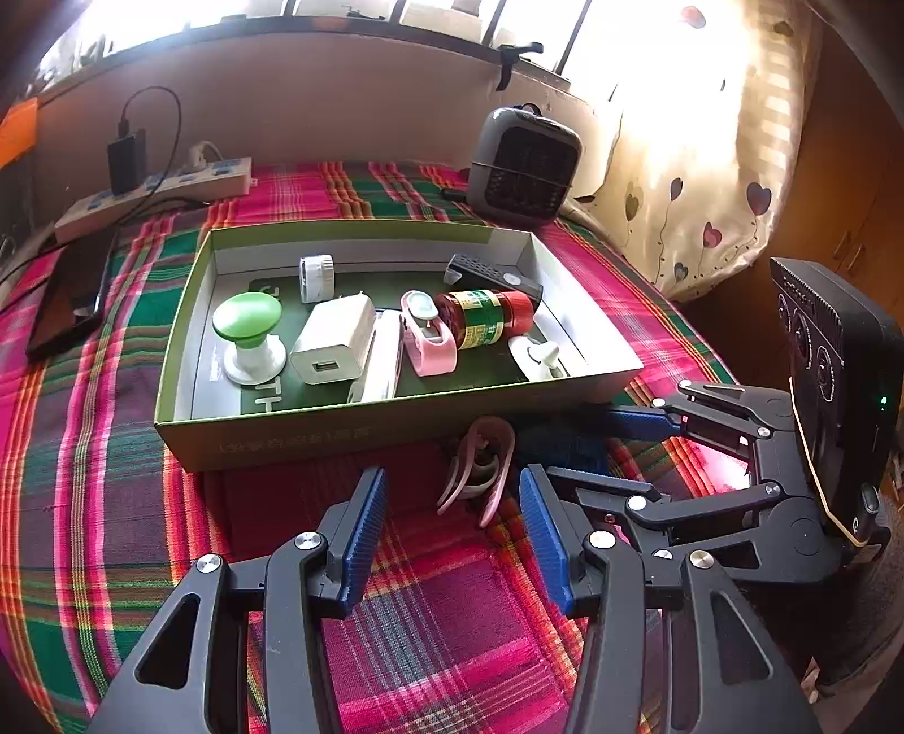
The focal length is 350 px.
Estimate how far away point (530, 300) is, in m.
0.217
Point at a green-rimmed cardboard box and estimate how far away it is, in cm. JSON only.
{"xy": [349, 435], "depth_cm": 12.9}
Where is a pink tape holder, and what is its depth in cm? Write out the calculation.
Pixel: (430, 333)
Edge pixels: (404, 341), (446, 325)
Size in pixels = √((446 - 404)² + (341 - 325)²) = 45 px
Physical size ≈ 2.4 cm
Distance = focal length × physical size / size in pixels = 350 × 2.4 / 45 = 18.7 cm
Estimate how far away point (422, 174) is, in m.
0.419
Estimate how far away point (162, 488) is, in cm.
10.3
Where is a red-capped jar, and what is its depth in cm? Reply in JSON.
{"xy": [486, 316], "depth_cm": 18.1}
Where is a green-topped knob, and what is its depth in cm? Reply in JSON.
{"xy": [247, 316], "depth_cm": 13.0}
